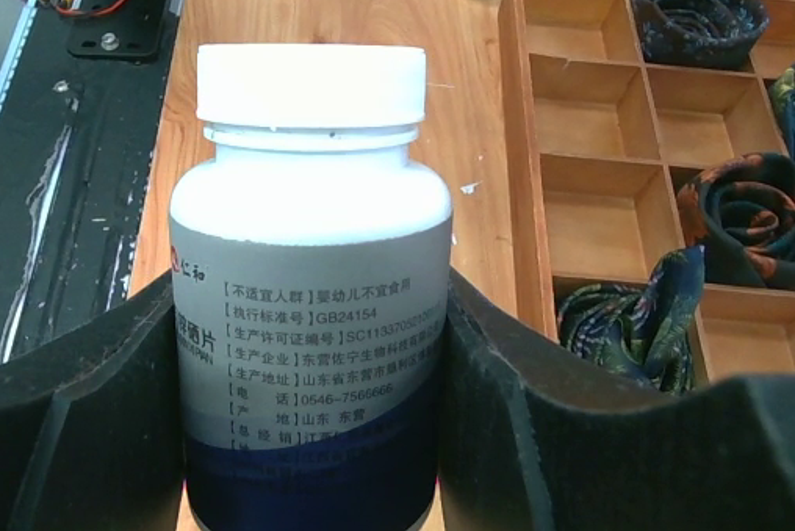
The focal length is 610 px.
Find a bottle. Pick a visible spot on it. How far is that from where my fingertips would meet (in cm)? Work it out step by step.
Where the fingertips would meet: pixel (316, 272), depth ≈ 14.9 cm
Bottle: pixel (310, 234), depth ≈ 8.6 cm
Ahead = object depth − fingertip depth = 8.6 − 14.9 = -6.3 cm
Right of the fingertips ≈ 0.2 cm
Down from the fingertips ≈ -1.4 cm
Straight-line distance = √(ahead² + right² + down²) = √((-6.3)² + 0.2² + (-1.4)²) = 6.5 cm
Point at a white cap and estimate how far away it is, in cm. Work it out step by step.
Pixel: (251, 85)
Edges: (197, 86), (424, 86)
Span in pixels = 424 − 197 = 227 px
Actual span ≈ 3.6 cm
Distance = focal length × actual span / span in pixels = 610 × 3.6 / 227 = 9.7 cm
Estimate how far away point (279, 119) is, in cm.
8.7
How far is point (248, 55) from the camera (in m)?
0.089
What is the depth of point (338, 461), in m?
0.094
